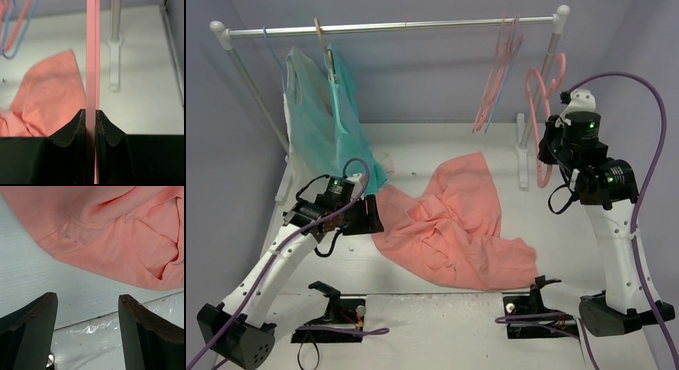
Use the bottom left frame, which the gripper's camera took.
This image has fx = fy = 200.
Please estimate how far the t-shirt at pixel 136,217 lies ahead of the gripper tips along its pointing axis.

169 millimeters

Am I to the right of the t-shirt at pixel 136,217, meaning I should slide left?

no

